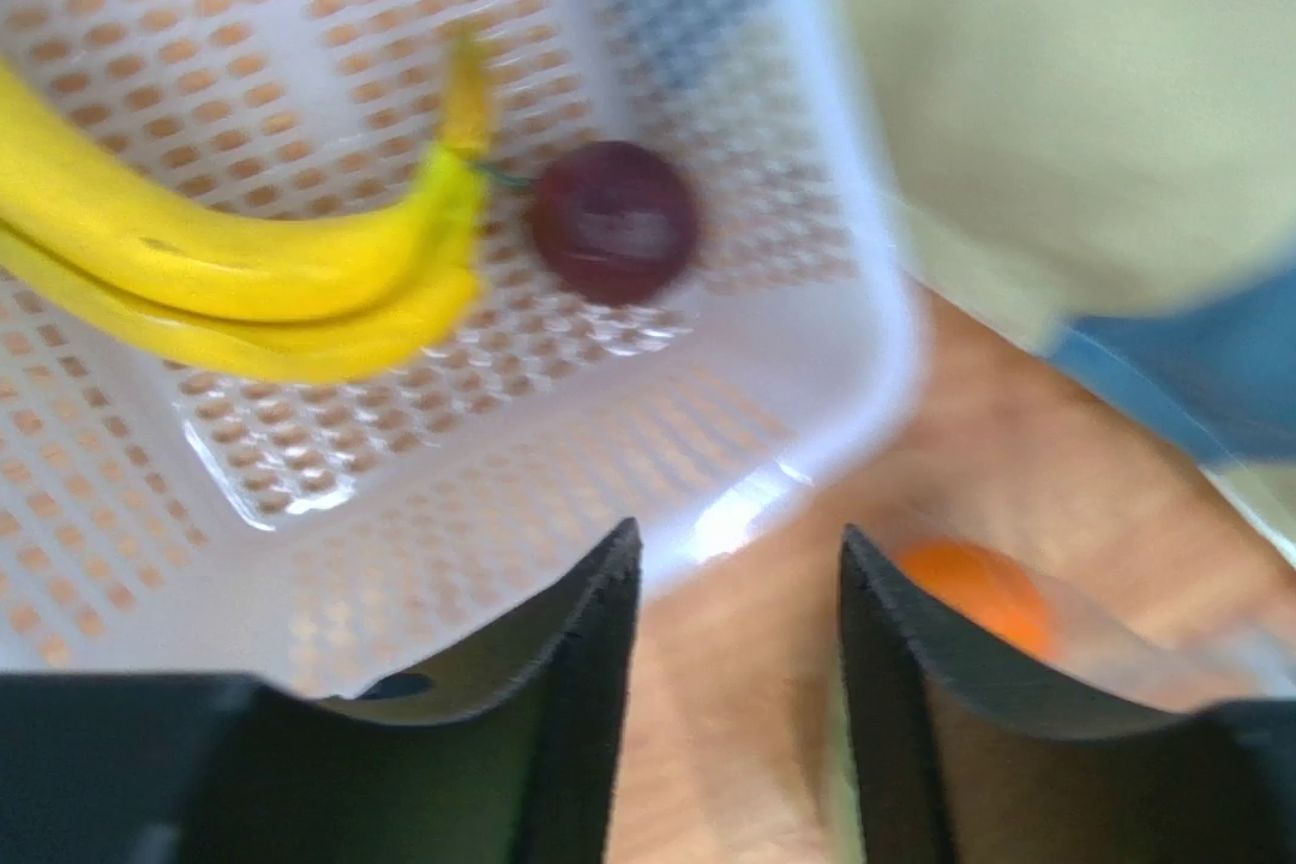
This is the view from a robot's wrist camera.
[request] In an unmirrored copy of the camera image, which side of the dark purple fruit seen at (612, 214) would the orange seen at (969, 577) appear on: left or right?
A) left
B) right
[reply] B
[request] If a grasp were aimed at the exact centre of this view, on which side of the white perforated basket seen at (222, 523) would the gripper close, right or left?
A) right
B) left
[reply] A
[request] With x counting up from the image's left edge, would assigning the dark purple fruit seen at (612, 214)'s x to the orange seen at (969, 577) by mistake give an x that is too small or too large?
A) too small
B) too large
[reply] A
